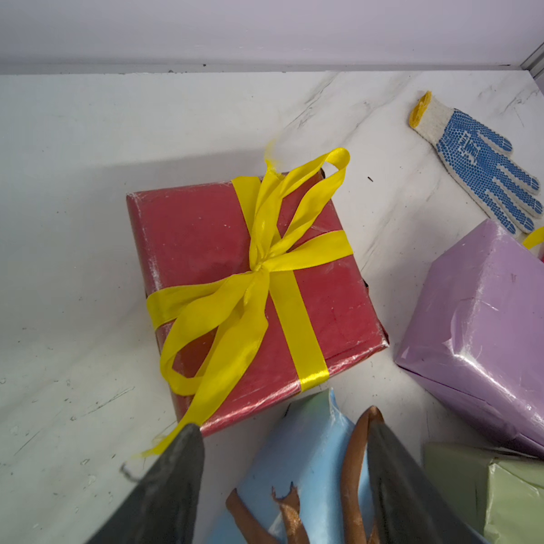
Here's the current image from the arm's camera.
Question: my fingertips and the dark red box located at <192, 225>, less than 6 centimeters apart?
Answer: no

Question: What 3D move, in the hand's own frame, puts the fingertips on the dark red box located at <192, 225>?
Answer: 6.0 centimeters left, 2.6 centimeters up and 11.4 centimeters forward

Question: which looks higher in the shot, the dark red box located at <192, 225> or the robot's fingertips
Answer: the dark red box located at <192, 225>

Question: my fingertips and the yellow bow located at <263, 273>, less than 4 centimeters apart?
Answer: no

